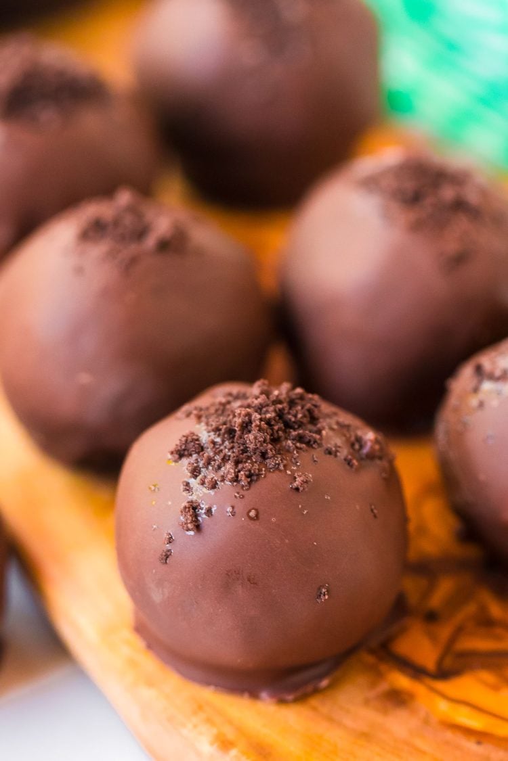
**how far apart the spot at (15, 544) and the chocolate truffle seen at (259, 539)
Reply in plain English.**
Looks like 4.7 cm.

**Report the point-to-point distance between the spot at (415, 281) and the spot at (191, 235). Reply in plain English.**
Close to 3.1 cm.

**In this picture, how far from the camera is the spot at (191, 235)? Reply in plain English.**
18.0 cm or so.

